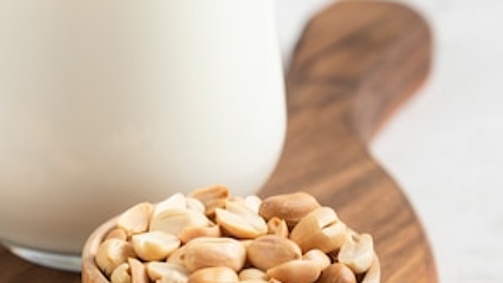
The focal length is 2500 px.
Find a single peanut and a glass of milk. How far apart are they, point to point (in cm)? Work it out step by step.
Single peanut: at (210, 254), depth ≈ 51.8 cm
Glass of milk: at (103, 2), depth ≈ 56.2 cm
Gap across the image ≈ 6.0 cm
Depth gap = 56.2 - 51.8 = 4.4 cm
Straight-line distance = sqrt(gap across the image^2 + depth gap^2) = sqrt(6.0^2 + 4.4^2) = 7.4 cm
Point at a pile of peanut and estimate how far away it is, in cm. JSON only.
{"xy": [235, 252], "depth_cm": 52.0}
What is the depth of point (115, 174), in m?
0.58
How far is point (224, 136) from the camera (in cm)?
58.6
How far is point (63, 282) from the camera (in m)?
0.60
